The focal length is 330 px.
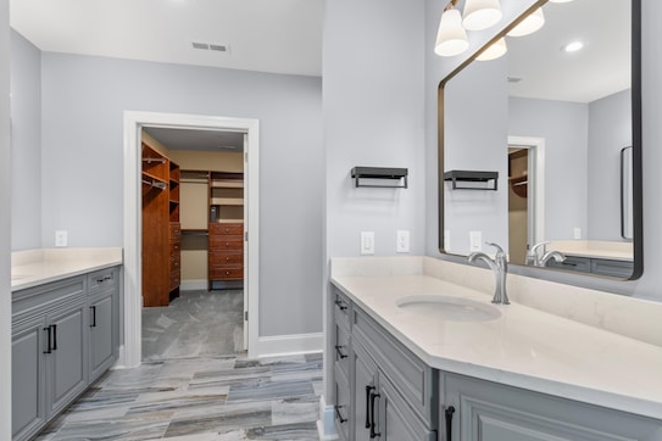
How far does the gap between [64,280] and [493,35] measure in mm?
2737

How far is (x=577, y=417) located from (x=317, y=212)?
8.70ft

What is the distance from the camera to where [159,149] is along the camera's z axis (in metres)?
5.30

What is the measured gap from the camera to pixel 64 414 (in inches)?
85.0

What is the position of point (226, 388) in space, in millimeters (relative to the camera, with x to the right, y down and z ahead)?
(-758, 1226, 2460)

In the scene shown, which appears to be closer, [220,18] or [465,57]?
[465,57]

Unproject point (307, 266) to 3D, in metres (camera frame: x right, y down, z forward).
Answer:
(-0.21, 0.43, 3.12)

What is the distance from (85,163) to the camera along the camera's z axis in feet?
9.33

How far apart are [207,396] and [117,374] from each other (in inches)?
36.4

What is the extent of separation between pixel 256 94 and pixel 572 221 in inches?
108

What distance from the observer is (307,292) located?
10.2 ft

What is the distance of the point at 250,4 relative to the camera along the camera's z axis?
219 centimetres

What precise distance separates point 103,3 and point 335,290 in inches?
91.9

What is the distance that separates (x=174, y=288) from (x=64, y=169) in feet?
9.54

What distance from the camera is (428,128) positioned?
6.44 ft

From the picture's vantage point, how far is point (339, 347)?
5.78ft

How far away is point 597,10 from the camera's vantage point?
0.99 meters

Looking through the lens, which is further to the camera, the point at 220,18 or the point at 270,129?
the point at 270,129

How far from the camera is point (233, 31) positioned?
2.49 m

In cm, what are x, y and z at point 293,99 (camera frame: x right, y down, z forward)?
(-34, -112, 313)

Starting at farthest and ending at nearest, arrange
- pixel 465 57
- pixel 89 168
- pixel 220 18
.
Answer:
pixel 89 168 → pixel 220 18 → pixel 465 57

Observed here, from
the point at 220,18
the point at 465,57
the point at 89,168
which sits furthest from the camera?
the point at 89,168
